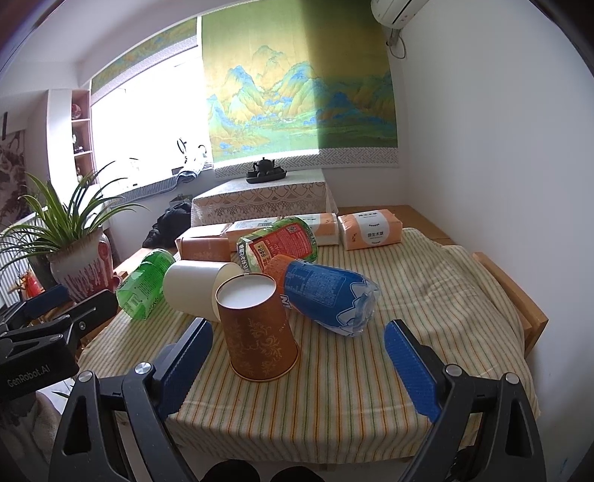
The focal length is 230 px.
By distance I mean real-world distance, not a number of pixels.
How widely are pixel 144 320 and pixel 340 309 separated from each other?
286 millimetres

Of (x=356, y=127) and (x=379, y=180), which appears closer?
(x=356, y=127)

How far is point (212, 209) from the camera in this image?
1174 millimetres

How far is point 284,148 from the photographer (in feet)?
5.53

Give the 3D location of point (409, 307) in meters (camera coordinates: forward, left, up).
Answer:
(0.261, -0.144, -0.083)

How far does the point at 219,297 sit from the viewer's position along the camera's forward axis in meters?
0.18

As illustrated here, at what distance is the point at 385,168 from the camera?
1677 millimetres

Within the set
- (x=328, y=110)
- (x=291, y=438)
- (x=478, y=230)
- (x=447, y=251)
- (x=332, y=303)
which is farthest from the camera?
(x=328, y=110)

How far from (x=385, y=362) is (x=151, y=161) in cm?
290.1

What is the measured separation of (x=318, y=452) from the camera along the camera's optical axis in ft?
0.43

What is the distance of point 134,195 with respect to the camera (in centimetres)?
190.4

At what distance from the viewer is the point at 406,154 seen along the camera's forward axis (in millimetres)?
1606

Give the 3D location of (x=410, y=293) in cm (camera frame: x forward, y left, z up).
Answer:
(28.5, -15.6, -7.0)

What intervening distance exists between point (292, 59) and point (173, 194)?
1.53 metres

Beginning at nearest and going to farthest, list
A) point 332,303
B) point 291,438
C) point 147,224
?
point 291,438
point 332,303
point 147,224

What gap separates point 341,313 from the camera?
0.20m

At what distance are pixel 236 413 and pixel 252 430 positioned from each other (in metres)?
0.02

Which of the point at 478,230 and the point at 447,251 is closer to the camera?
the point at 447,251

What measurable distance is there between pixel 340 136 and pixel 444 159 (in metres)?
0.81

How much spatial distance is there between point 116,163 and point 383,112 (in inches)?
119.12

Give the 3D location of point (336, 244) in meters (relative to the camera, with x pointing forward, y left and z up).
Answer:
(0.447, -0.077, -0.006)

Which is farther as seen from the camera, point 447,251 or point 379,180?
point 379,180

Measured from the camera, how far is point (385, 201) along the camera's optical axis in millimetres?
1780
